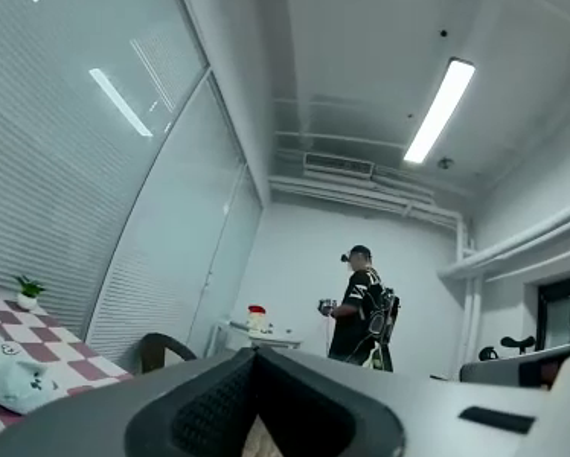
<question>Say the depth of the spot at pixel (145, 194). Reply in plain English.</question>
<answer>The spot at pixel (145, 194) is at a depth of 979 millimeters.</answer>
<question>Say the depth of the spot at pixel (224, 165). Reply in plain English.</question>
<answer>The spot at pixel (224, 165) is at a depth of 1801 millimeters.</answer>
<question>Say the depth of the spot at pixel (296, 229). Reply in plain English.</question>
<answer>The spot at pixel (296, 229) is at a depth of 3215 millimeters.</answer>
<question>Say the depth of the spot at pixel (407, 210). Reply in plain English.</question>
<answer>The spot at pixel (407, 210) is at a depth of 2949 millimeters.</answer>
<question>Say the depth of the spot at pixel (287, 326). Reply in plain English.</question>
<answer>The spot at pixel (287, 326) is at a depth of 2683 millimeters.</answer>
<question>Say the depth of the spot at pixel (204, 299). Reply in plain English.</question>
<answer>The spot at pixel (204, 299) is at a depth of 1866 millimeters.</answer>
